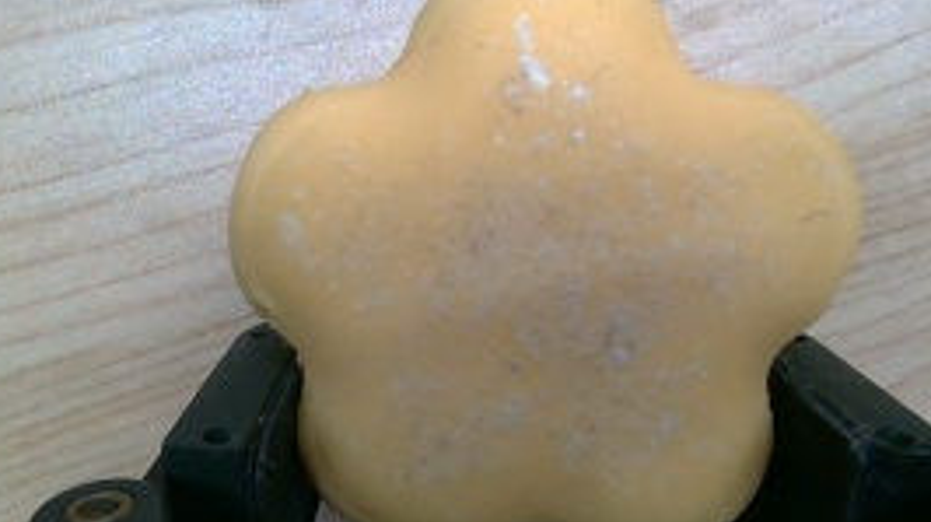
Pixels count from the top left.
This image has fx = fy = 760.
how wide is the yellow flower-shaped soap bar, more than 6 in? Answer yes or no.
No
how far away is the yellow flower-shaped soap bar from the camera in this shot
Answer in a sentence.
The yellow flower-shaped soap bar is at a depth of 2.8 in.
